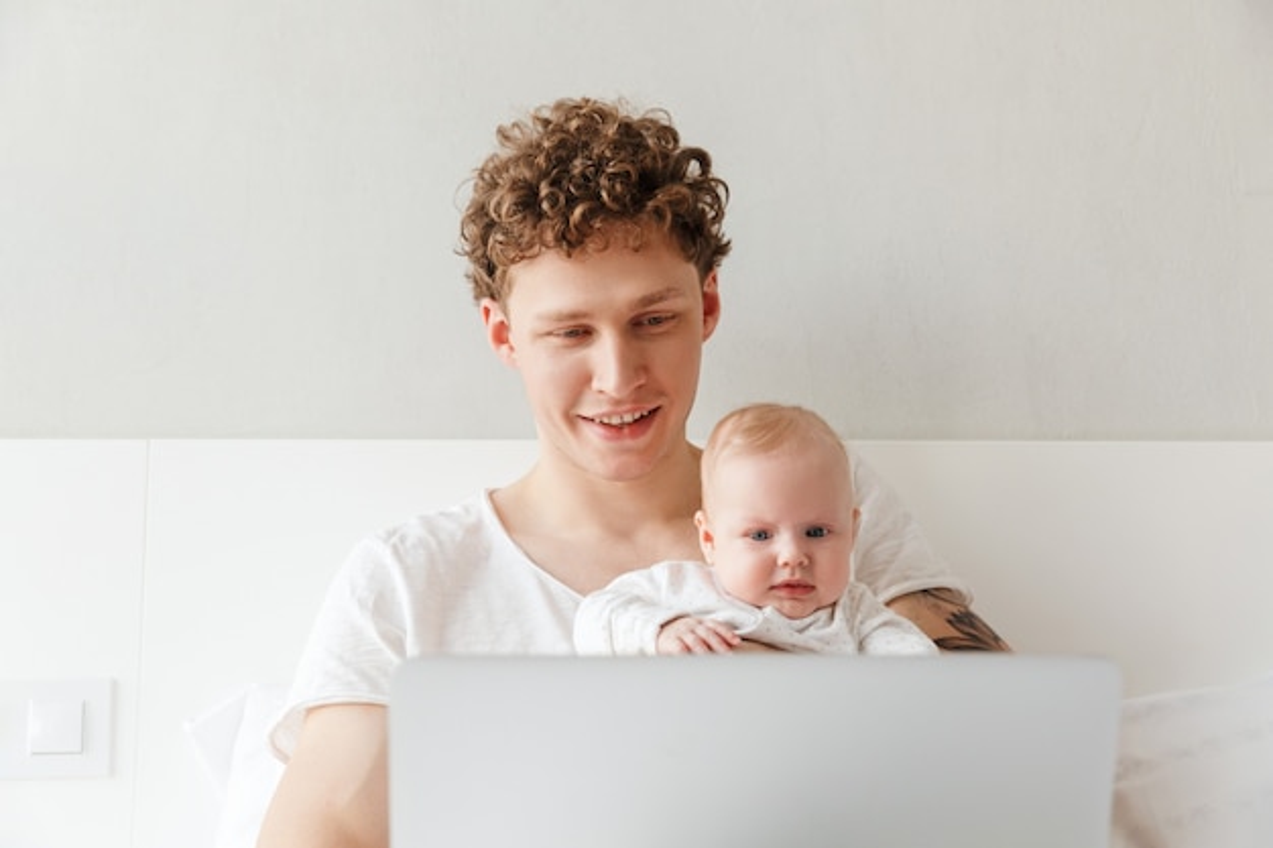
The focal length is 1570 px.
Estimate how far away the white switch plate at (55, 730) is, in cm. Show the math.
Opposite edges: (26, 727), (83, 727)
Physical size ≈ 7.1 cm
Size in the image = 83 - 26 = 57 px
Distance = focal length × physical size / size in the image = 1570 × 7.1 / 57 = 195.6 cm
